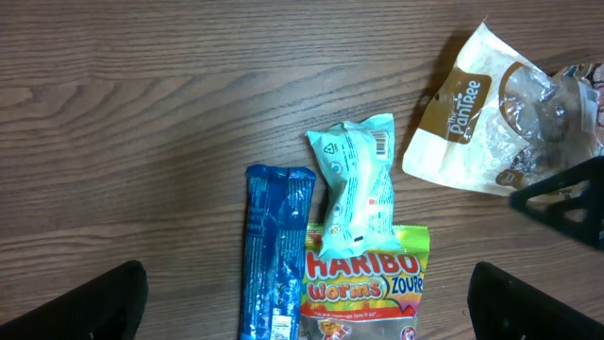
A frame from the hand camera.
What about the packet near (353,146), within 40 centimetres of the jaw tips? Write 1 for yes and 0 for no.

1

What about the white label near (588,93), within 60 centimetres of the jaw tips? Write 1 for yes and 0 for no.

1

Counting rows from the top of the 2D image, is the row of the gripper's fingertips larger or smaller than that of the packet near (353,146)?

larger

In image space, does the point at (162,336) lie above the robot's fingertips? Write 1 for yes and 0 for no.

0

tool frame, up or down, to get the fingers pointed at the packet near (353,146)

down

